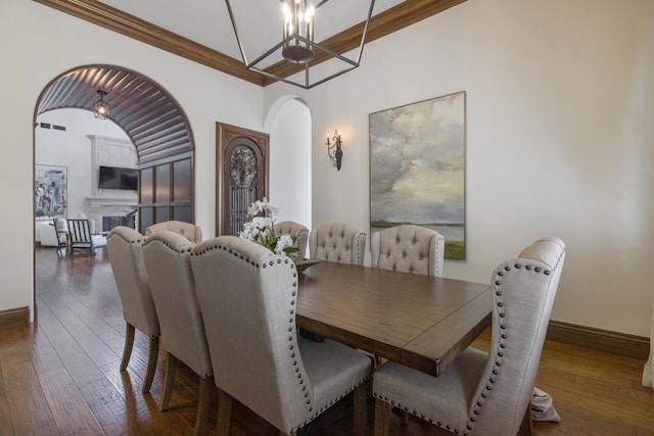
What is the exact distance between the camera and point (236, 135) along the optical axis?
464 centimetres

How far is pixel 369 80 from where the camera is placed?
3686mm

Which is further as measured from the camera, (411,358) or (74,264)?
(74,264)

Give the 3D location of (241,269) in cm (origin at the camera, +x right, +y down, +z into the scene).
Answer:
(-28, 17, 103)

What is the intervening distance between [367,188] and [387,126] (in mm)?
746

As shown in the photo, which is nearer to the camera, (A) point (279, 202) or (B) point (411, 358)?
(B) point (411, 358)

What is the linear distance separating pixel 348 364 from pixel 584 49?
2914mm

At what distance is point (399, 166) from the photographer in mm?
3406

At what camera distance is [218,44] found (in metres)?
4.04

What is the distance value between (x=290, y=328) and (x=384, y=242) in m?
1.44

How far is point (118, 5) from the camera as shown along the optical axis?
330 centimetres

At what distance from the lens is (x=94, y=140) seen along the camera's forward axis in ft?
33.2

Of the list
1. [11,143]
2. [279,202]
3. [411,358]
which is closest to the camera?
[411,358]

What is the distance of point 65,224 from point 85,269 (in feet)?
10.5

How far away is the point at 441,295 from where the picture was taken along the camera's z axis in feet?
5.09

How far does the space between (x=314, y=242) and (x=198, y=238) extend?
129 cm

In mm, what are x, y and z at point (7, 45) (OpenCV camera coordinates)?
(-2920, -1579, 2842)

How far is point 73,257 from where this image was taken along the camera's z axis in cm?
706

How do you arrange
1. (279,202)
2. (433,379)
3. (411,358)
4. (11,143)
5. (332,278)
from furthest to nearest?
(279,202)
(11,143)
(332,278)
(433,379)
(411,358)

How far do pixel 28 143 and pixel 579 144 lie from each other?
4860mm

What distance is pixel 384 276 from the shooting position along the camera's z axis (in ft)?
6.57

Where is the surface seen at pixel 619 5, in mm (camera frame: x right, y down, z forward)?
(2152, -1563, 2285)
